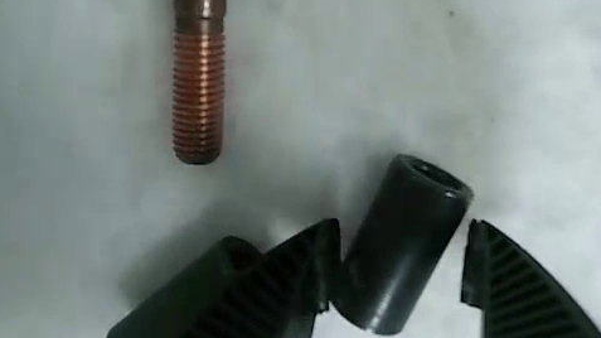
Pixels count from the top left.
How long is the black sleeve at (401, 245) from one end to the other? 3.6 centimeters.
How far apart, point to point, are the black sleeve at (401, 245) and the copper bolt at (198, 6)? 5.7 centimeters.
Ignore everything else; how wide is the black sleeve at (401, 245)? 1.7 centimeters.
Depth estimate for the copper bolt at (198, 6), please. 10.0 centimeters.
